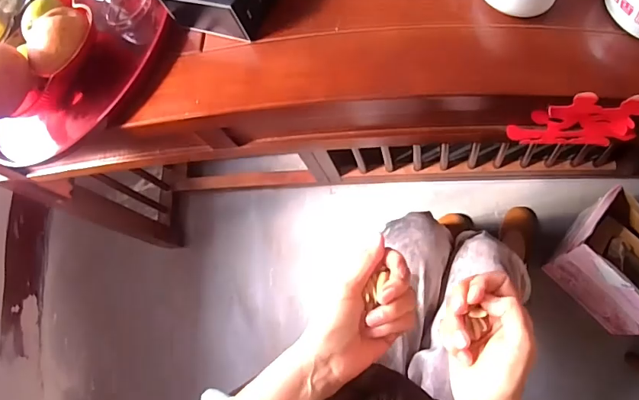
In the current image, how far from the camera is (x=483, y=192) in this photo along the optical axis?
1.062 meters

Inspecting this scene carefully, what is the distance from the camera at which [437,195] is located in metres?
1.095

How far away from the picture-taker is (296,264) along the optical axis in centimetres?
112.1

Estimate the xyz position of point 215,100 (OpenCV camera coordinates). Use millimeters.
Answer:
(-104, -100, 456)

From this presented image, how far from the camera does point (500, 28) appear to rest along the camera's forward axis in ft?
1.354

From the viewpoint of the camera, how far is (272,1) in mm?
471

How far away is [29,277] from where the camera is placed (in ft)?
3.995

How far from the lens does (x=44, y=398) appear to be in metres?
1.135

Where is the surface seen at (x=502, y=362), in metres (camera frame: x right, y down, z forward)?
(0.145, 0.127, 0.336)

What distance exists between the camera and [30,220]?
123.8cm

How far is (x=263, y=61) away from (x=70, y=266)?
110.1cm

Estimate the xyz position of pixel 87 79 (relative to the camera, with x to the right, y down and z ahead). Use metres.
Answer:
(-0.294, -0.158, 0.532)

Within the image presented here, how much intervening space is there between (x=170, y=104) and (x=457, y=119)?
405 millimetres

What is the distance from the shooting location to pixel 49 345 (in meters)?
1.189
